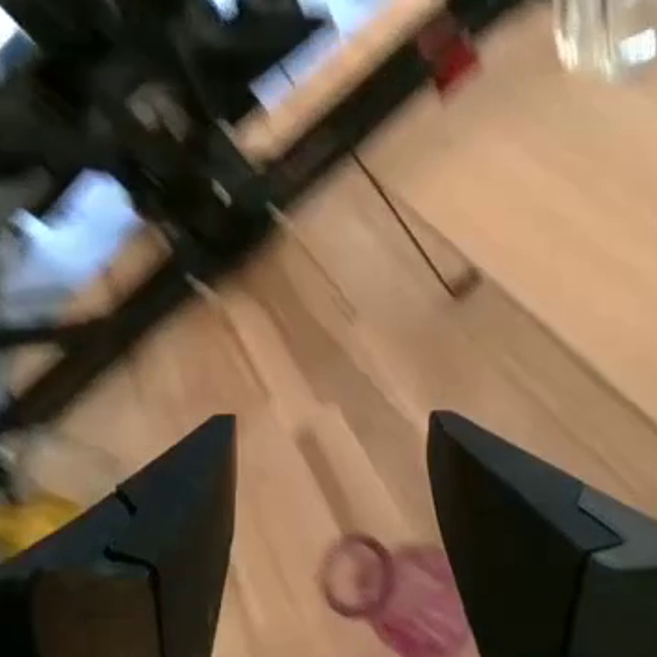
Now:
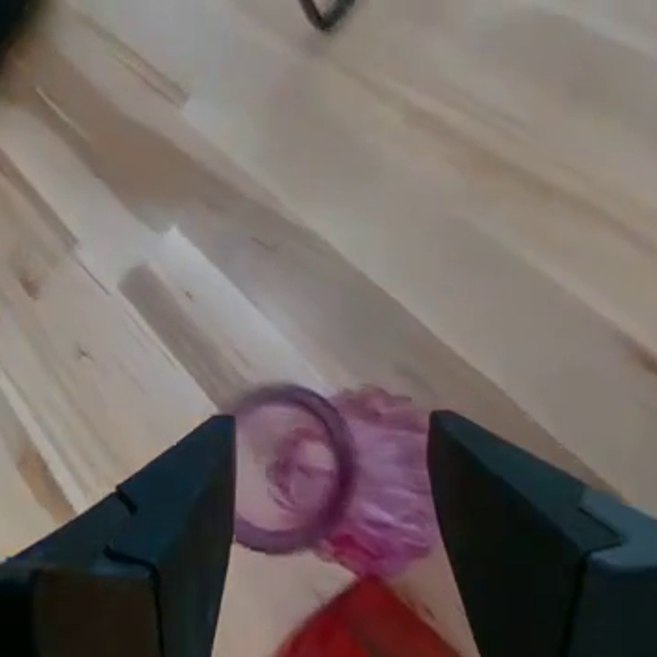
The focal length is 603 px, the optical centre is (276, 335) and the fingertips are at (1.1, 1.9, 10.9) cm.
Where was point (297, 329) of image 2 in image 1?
[401, 496]
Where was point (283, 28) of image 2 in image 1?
[428, 289]
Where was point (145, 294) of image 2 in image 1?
[309, 445]
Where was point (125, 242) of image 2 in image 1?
[301, 405]
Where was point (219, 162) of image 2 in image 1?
[372, 369]
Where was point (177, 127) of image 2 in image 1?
[349, 338]
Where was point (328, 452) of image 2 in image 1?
[383, 574]
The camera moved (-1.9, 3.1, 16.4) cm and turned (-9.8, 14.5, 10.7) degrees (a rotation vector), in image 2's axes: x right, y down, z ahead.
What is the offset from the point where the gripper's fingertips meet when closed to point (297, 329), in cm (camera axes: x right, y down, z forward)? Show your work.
In image 1: (401, 496)
Lens distortion: small
With the camera's turn undone = (401, 496) rotated by (9.8, -14.5, -10.7) degrees = (263, 376)
Disparity in y = 376 - 329 = 47 px
Pixels from centre = 376 - 335 = 41 px
Depth = (focal length × move down - pixels from centre × move ahead) / disparity = (603 × 3.1 - 41 × 16.4) / 47 = (1869.3 - 672.4) / 47 = 1196.9 / 47 = 25.5 cm
Right of the camera = (x - centre x) × depth / focal length = (297 - 276) × 25.5 / 603 = 0.9 cm
Down from the camera = (y - centre y) × depth / focal length = (329 - 335) × 25.5 / 603 = -0.3 cm
From the fingertips = (right, down, depth) - fingertips = (0.9, -0.3, 25.5) - (1.1, 1.9, 10.9) = (-0.2, -2.2, 14.6) cm
Is that point where the fingertips would close? no
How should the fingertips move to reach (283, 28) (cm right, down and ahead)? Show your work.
In image 1: (428, 289)
Lens distortion: small
With the camera's turn undone = (428, 289) rotated by (9.8, -14.5, -10.7) degrees = (254, 172)
Disparity in y = 172 - 28 = 144 px
Pixels from centre = 172 - 335 = -163 px
Depth = (focal length × move down - pixels from centre × move ahead) / disparity = (603 × 3.1 - (-163) × 16.4) / 144 = (1869.3 - (-2673.2)) / 144 = 4542.5 / 144 = 31.5 cm
Right of the camera = (x - centre x) × depth / focal length = (283 - 276) × 31.5 / 603 = 0.4 cm
Down from the camera = (y - centre y) × depth / focal length = (28 - 335) × 31.5 / 603 = -16.0 cm
From the fingertips = (right, down, depth) - fingertips = (0.4, -16.0, 31.5) - (1.1, 1.9, 10.9) = (-0.7, -17.9, 20.6) cm
Is that point where the fingertips would close? no
